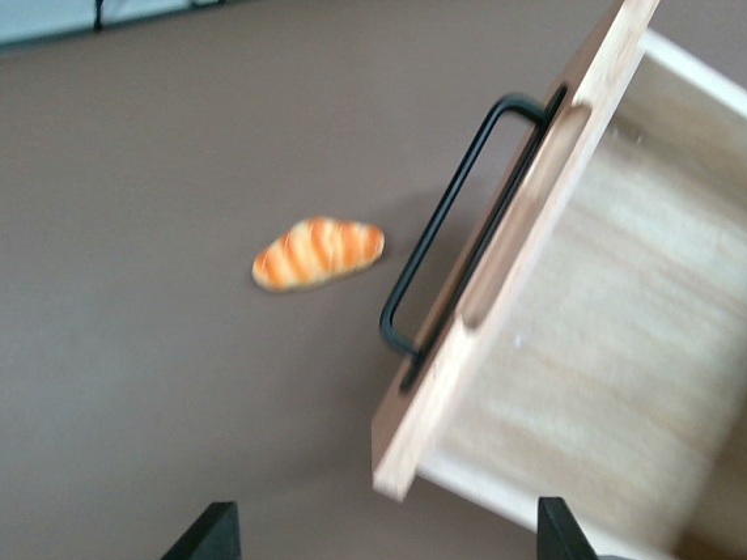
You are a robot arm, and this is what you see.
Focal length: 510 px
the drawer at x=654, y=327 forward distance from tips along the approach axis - 20.6 cm
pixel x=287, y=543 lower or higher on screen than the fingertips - lower
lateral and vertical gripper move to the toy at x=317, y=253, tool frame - left by 9.0 cm, up by 6.2 cm
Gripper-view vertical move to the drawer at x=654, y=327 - up
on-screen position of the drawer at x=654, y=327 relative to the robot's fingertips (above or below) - above
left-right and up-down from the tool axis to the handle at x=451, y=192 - right by 3.0 cm, up by 10.3 cm
